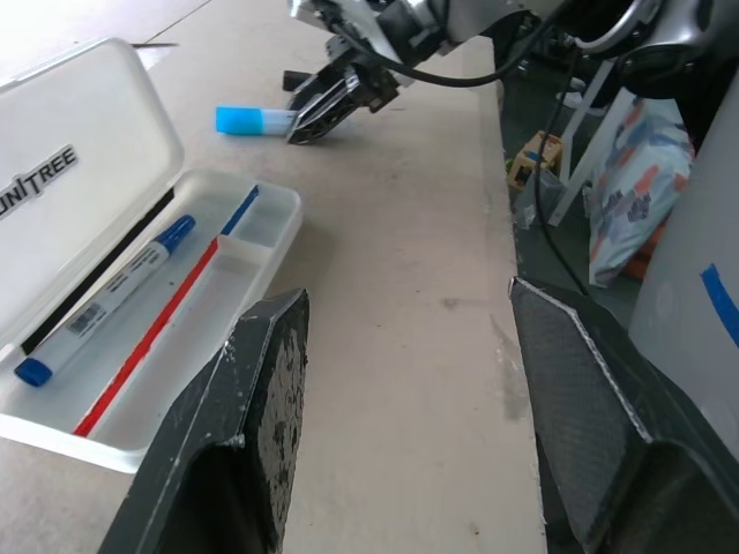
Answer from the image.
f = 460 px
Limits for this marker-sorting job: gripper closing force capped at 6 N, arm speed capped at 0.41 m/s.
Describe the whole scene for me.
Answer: Two dark gripper jaws reach over a beige tabletop with a white plastic case on the left. At the top, another robotic gripper with a black cable is at a marker with a light blue cap. Past the table edge on the right are a patterned bag and some clutter on the floor.
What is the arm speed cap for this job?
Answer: The arm speed is capped at 0.41 m/s.
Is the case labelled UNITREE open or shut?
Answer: It is open.
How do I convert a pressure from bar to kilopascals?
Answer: Multiply the value in bar by 100 to get kilopascals.
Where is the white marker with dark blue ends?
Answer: It is lying in the white plastic case.
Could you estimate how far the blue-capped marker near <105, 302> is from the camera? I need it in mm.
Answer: It's roughly 230 millimeters from the lens.
